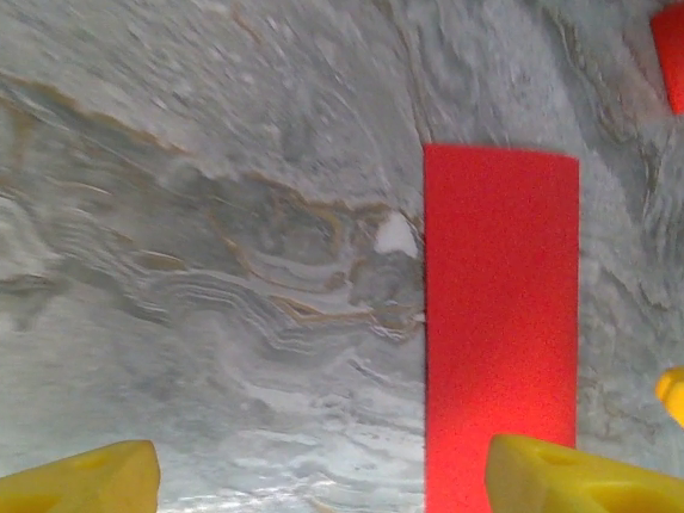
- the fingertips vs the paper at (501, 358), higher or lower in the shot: lower
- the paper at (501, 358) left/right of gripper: right
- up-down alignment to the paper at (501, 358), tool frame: down by 5.7 cm
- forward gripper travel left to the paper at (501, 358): 12.2 cm
